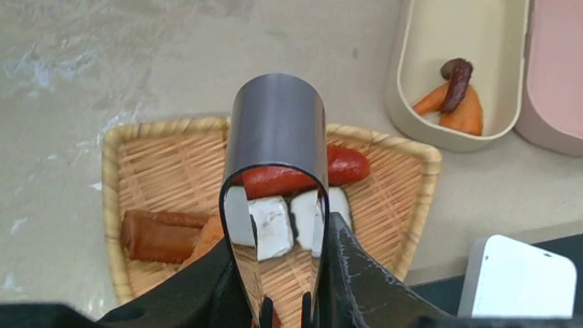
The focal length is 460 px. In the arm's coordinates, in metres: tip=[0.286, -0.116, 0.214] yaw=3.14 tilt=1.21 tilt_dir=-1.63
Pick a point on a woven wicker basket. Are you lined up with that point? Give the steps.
Woven wicker basket: at (161, 155)
Going straight down, the gripper lands at: (264, 273)
Gap right in the image ≈ -0.076 m
Gap up in the image ≈ 0.075 m
Image right, in the arm's axes = (cos(yaw), sin(yaw)) = (cos(3.14), sin(3.14)) = (-1.000, 0.002)
Image up, in the arm's axes = (-sin(yaw), cos(yaw)) = (-0.002, -1.000)
Move = gap right × image right + gap up × image up = -0.076 × (-1.000, 0.002) + 0.075 × (-0.002, -1.000) = (0.076, -0.075) m
Goal = tip + move = (0.286, -0.116) + (0.076, -0.075) = (0.362, -0.191) m
Distance to move = √(0.076² + (-0.075)²) = 0.107 m
Lined up (within 0.02 m)? 0.107 ≥ 0.02, so no
